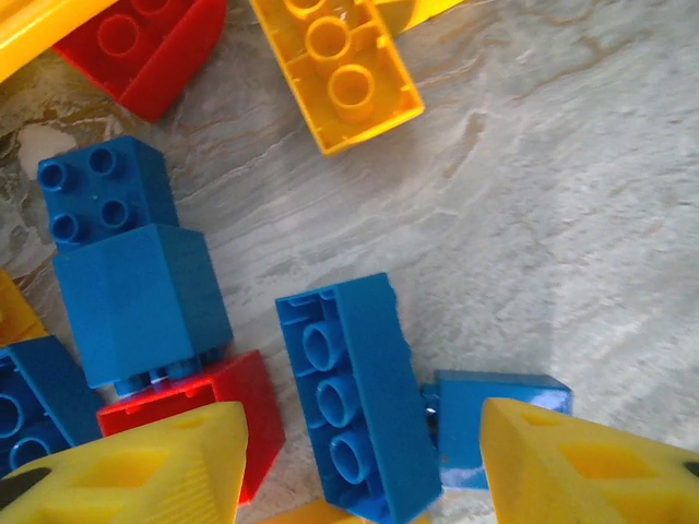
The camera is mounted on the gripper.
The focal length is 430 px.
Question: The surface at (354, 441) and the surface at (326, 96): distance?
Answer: 9.9 cm

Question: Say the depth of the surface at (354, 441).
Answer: 11.5 cm

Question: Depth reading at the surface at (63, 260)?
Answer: 11.7 cm

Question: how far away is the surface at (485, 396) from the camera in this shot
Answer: 12.5 cm

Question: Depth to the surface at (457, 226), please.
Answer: 14.1 cm

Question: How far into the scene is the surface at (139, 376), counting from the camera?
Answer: 12.0 cm

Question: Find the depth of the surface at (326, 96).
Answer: 12.7 cm

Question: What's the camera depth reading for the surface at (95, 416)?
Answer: 13.8 cm

